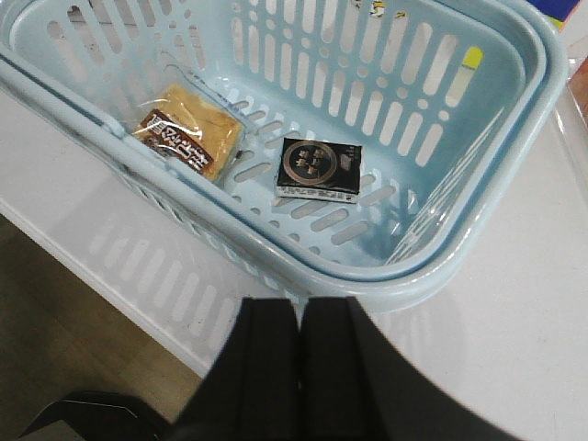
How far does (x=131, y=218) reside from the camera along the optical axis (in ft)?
1.36

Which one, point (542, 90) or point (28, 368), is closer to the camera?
point (542, 90)

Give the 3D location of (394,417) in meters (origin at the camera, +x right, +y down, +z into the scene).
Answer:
(0.015, 0.031, 0.068)

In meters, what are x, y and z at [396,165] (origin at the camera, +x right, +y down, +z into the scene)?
(0.100, -0.042, 0.429)

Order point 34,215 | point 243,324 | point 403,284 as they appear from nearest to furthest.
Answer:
point 243,324 < point 403,284 < point 34,215

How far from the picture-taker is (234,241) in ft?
0.68

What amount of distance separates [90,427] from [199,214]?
1.01 metres

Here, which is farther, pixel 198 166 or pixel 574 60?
pixel 574 60

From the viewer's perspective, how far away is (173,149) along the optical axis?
1.198ft

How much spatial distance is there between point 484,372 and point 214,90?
1.192 feet

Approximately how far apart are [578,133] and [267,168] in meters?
0.32

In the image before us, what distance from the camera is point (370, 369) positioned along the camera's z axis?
0.08 meters

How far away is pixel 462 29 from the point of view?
0.985 ft

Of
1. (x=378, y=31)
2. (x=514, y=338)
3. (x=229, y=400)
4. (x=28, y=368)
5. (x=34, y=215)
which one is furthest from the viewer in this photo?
(x=28, y=368)

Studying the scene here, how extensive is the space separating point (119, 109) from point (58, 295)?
947mm

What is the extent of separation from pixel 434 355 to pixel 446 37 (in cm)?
23.9

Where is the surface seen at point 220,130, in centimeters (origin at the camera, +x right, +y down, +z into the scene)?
(-6.2, -7.0, 39.7)

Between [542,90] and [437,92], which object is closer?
[542,90]

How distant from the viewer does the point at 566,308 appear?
381mm

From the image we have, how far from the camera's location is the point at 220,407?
7.5cm

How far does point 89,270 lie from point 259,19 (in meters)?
0.27

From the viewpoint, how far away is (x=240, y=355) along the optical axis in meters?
0.09

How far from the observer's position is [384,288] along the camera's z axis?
192 mm
